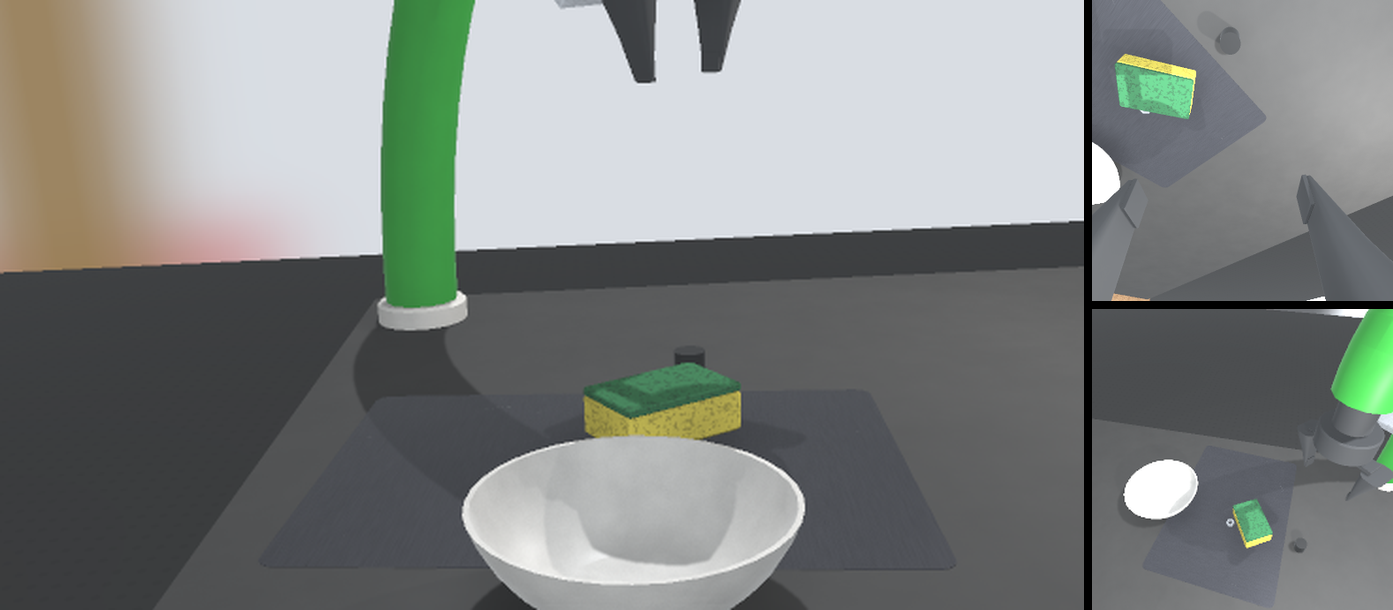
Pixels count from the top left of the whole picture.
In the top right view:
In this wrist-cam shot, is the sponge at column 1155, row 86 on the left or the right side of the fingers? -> Confirmed: left.
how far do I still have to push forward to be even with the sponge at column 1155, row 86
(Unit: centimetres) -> Approximately 20.4 cm.
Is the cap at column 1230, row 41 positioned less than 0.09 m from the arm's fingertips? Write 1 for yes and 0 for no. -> 0
